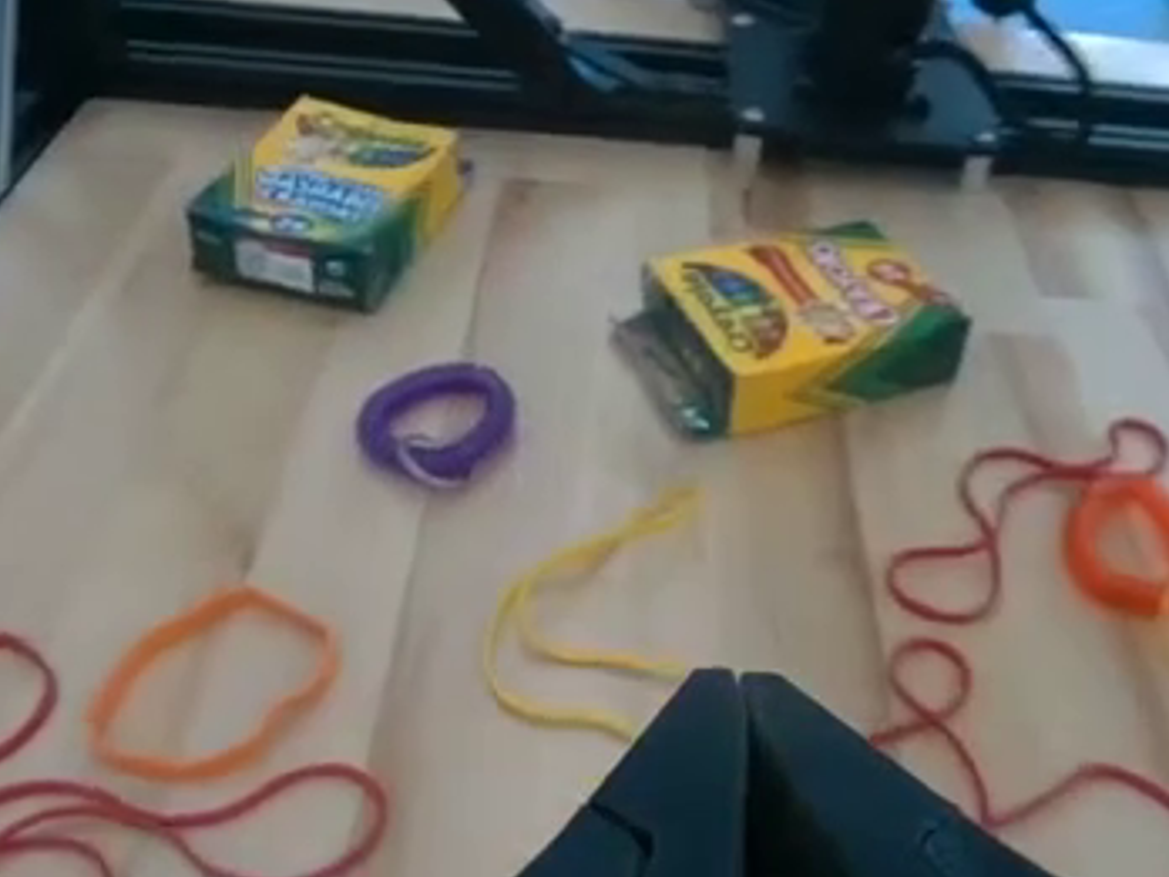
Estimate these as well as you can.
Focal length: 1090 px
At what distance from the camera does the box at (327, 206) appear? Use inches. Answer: 16.2 inches.
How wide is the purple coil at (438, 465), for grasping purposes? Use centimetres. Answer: 5.0 centimetres.
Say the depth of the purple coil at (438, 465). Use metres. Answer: 0.346 metres.
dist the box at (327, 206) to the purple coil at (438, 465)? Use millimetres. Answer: 132 millimetres.
